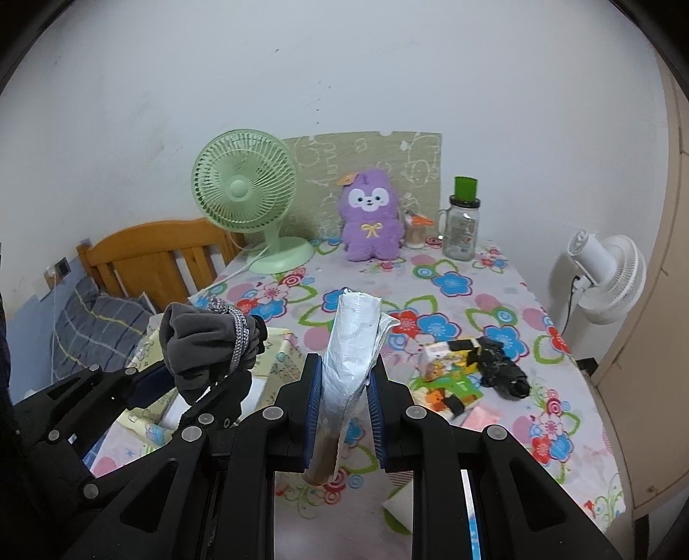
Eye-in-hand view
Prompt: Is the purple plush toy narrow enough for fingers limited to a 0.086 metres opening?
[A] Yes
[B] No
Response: B

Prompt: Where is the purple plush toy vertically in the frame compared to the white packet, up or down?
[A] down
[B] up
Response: B

